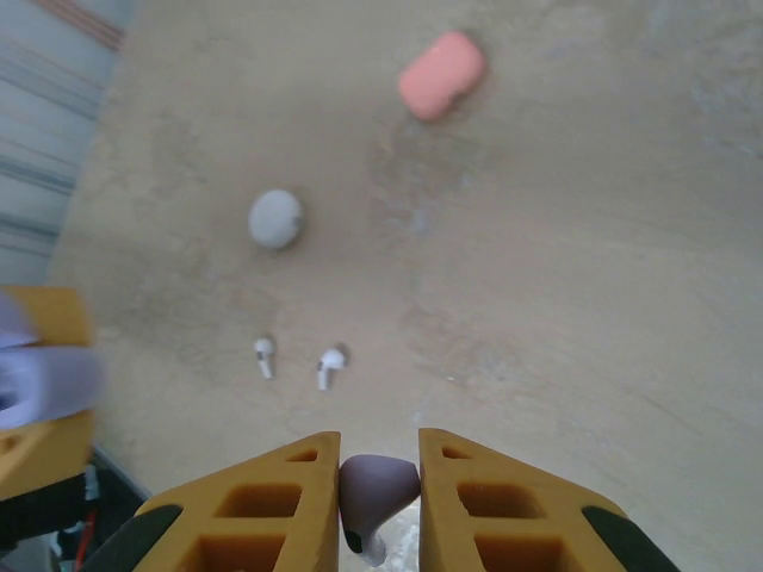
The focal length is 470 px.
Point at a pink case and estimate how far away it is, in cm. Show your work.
Position in the image: (448, 70)
Edges: (409, 106), (475, 46)
Apparent size = √((475 - 409)² + (106 - 46)²) = 89 px
True size ≈ 5.8 cm
Depth = focal length · true size / apparent size = 470 · 5.8 / 89 = 30.6 cm
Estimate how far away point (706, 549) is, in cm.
21.8
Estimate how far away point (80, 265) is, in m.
0.588
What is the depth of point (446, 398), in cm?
29.9
